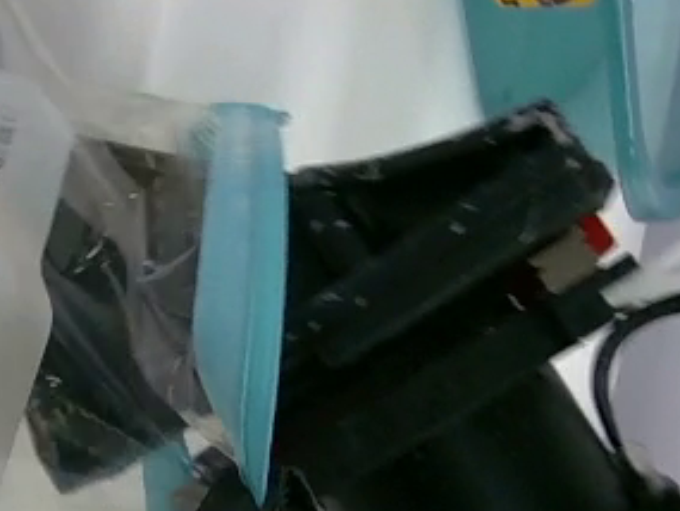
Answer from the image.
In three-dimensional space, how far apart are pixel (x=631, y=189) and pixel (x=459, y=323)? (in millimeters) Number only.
289
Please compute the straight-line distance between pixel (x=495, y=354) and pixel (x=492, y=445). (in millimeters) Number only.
22
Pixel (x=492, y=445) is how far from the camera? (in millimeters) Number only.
168
